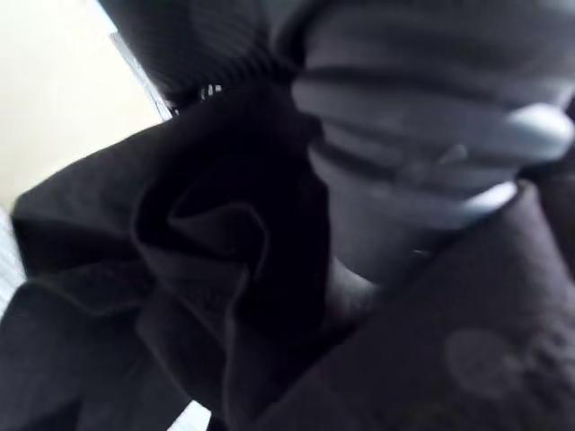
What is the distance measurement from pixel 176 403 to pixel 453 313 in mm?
146

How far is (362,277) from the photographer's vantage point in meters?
0.066

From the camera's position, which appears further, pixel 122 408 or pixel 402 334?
pixel 122 408

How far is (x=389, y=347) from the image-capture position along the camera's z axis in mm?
44

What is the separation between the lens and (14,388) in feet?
0.377

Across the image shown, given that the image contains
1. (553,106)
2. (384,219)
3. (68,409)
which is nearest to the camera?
(553,106)

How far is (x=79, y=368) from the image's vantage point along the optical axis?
0.123 m

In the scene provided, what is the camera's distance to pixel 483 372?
3.7cm

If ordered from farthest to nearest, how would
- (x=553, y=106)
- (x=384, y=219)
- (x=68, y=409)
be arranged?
1. (x=68, y=409)
2. (x=384, y=219)
3. (x=553, y=106)

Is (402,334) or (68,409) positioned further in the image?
(68,409)

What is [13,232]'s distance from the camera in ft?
0.373

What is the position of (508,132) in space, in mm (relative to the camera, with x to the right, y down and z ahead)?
(37, -16, 47)

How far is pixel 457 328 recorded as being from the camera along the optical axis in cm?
4.1

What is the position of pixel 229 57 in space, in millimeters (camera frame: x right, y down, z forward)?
(-13, -33, 54)

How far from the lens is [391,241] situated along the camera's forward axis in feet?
0.210

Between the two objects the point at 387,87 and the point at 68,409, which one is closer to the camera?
the point at 387,87

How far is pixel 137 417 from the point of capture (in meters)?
0.129

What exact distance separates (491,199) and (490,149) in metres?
0.012

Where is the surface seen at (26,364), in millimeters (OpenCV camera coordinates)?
(-116, 61, 116)

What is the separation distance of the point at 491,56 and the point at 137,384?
17.0 cm

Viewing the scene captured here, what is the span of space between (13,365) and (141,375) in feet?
0.173

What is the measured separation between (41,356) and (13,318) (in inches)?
0.80
